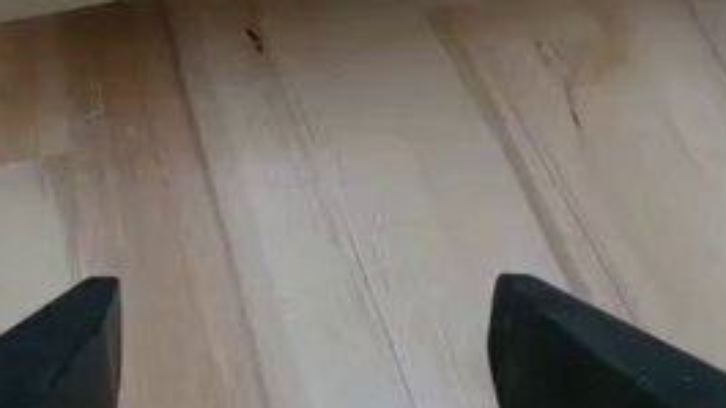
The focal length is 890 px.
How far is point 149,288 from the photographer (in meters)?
0.215

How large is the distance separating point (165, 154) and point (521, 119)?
9.8 centimetres

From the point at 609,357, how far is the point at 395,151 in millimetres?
163

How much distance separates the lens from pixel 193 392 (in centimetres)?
20.1

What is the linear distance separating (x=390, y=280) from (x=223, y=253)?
0.136 ft

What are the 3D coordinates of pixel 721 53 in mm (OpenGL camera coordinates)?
(103, 44, -275)

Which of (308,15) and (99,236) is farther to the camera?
(308,15)

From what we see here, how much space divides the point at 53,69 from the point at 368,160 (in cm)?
9.6

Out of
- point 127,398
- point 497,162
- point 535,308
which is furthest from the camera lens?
point 497,162

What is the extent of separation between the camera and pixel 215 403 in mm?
201

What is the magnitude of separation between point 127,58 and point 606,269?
5.63 inches

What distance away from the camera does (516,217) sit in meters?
0.236

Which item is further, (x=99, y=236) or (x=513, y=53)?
(x=513, y=53)

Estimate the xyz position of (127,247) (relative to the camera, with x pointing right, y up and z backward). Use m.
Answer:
(-0.059, -0.011, -0.221)

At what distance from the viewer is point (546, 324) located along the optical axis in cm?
9.5

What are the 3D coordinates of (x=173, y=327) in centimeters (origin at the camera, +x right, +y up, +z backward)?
(-4.5, -2.9, -21.0)

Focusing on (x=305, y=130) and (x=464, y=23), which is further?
(x=464, y=23)

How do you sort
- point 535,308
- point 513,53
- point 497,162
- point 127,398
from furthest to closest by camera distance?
point 513,53
point 497,162
point 127,398
point 535,308

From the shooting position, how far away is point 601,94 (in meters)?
0.262

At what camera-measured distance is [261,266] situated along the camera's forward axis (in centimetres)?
22.2

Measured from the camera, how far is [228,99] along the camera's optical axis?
251 millimetres

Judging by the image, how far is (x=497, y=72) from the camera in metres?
0.265

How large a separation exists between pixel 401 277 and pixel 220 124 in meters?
0.067
